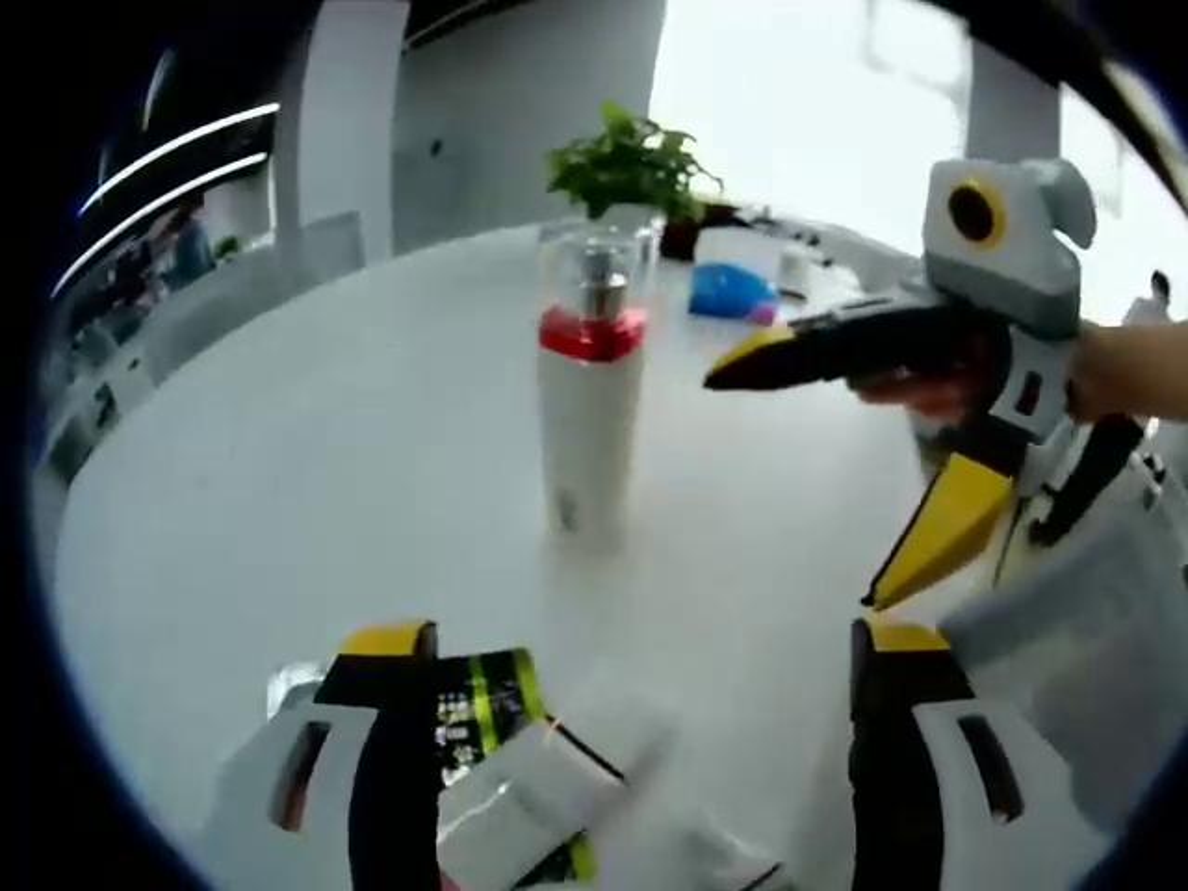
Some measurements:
Question: Please work out how wide the small bottle at <591, 335> is. Tell me briefly.
Answer: It's about 1.6 in across.

Question: the depth at the small bottle at <591, 335>? Tell me briefly.
Answer: Depth: 5.7 in.

